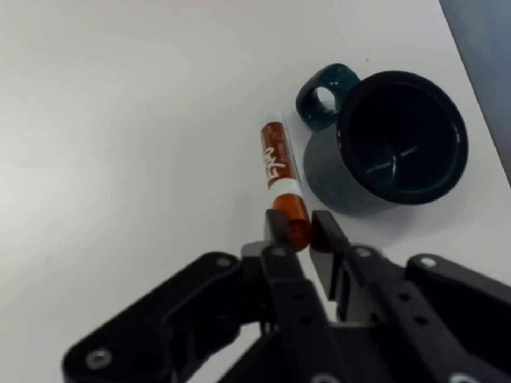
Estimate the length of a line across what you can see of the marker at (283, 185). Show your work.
Real span ≈ 1.6 cm
Edges: (268, 190), (298, 182)
Span in pixels = √((298 - 268)² + (190 - 182)²) = 31 px
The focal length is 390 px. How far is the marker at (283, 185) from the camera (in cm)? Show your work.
Depth = focal length × real span / span in pixels = 390 × 1.6 / 31 = 20.1 cm
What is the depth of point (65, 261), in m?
0.325
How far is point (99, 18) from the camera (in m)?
0.370
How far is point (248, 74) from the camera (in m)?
0.380
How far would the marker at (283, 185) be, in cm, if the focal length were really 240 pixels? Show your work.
Depth = focal length × real span / span in pixels = 240 × 1.6 / 31 = 12.4 cm
